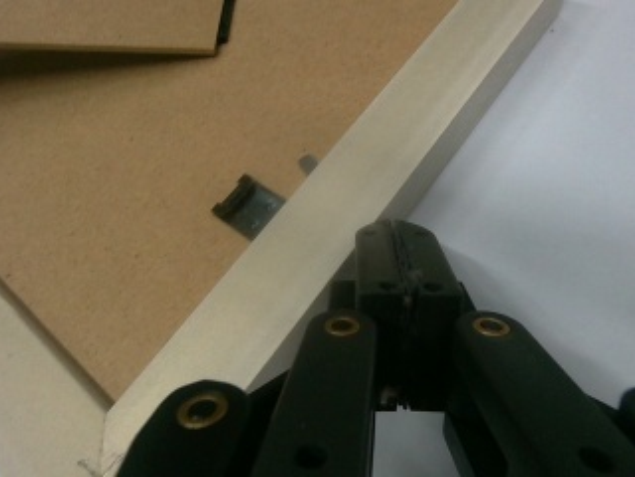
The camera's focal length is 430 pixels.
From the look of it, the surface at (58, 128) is 19.1 centimetres from the camera.
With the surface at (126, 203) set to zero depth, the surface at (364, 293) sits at -8.8 centimetres.
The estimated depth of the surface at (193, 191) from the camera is 15.2 centimetres.
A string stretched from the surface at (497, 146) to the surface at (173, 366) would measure 10.2 centimetres.
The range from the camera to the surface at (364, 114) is 12.6 centimetres.
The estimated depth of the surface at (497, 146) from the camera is 11.5 centimetres.
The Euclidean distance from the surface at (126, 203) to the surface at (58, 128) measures 6.1 centimetres.
